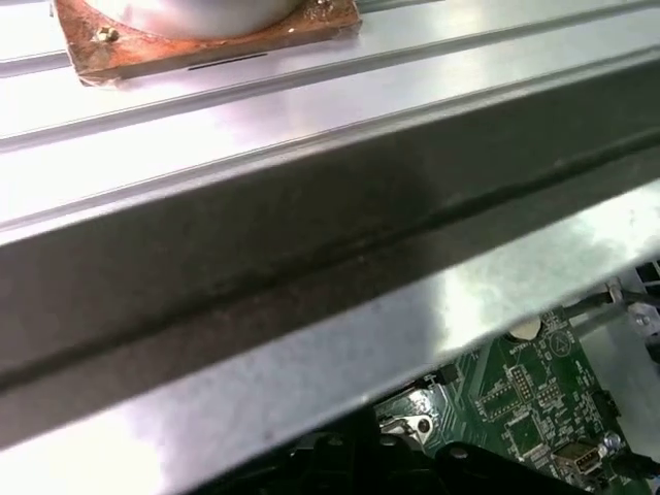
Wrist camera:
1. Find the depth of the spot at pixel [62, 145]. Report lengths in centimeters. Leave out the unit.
19.4
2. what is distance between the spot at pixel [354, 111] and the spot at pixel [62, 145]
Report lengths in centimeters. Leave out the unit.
15.0
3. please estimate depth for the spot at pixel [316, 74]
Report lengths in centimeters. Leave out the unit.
23.4
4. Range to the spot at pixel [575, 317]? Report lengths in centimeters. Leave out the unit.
22.9
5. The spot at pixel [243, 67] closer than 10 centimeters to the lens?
No.
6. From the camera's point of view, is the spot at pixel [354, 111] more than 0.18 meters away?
Yes.
